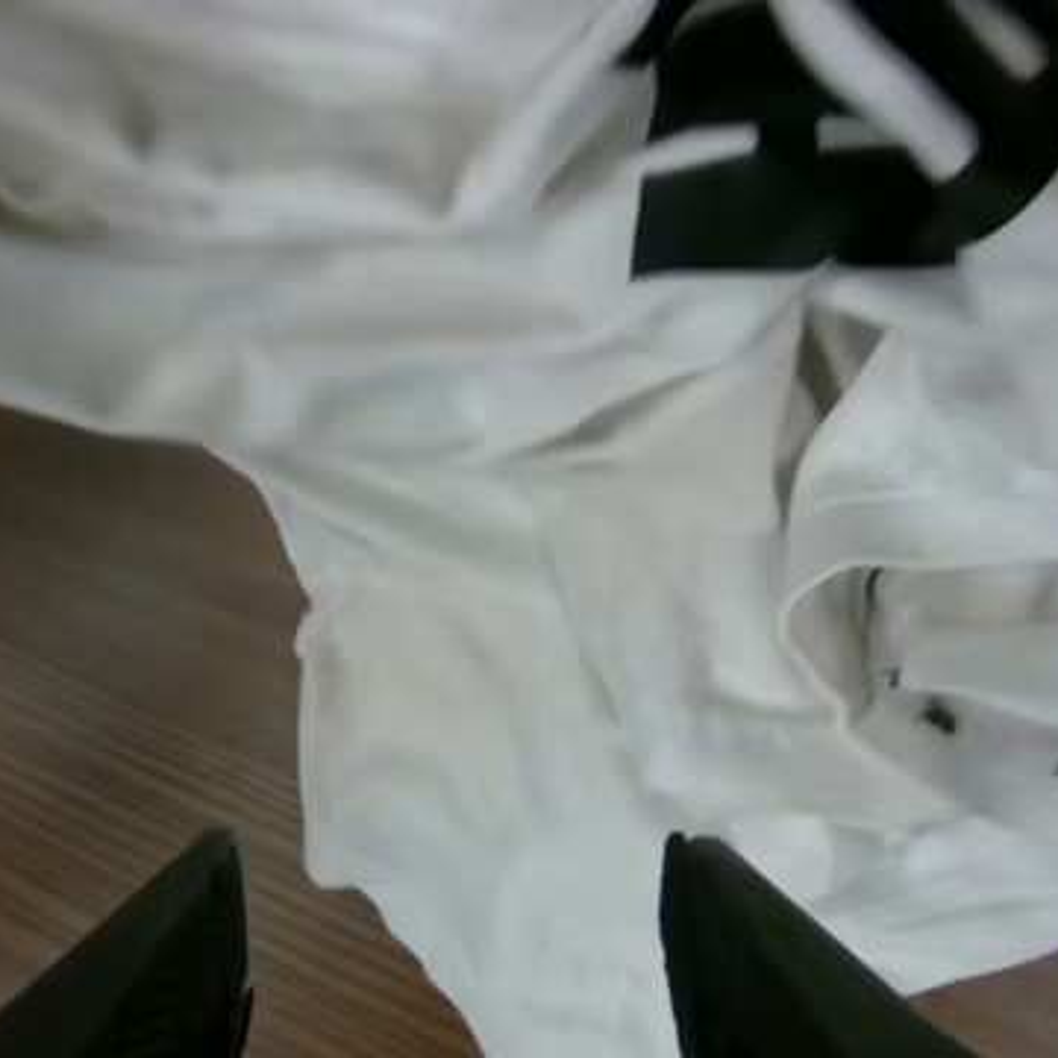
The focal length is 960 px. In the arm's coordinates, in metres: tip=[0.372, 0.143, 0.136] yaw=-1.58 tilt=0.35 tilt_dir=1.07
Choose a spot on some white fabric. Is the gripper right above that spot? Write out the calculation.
White fabric: at (233, 224)
Spot straight below the gripper: (668, 522)
Error right in the picture: about -0.120 m
Error up in the picture: about 0.069 m
Picture right, in the arm's axes = (cos(yaw), sin(yaw)) = (cos(-1.58), sin(-1.58)) = (-0.009, -1.000)
Picture up, in the arm's axes = (-sin(yaw), cos(yaw)) = (1.000, -0.009)
Move = error right * picture right + error up * picture up = -0.120 * (-0.009, -1.000) + 0.069 * (1.000, -0.009) = (0.070, 0.119) m
Target = tip + move = (0.372, 0.143) + (0.070, 0.119) = (0.442, 0.262) m
Distance to move = sqrt(0.070^2 + 0.119^2) = 0.138 m
Lined up (within 0.02 m)? 0.138 >= 0.02, so no
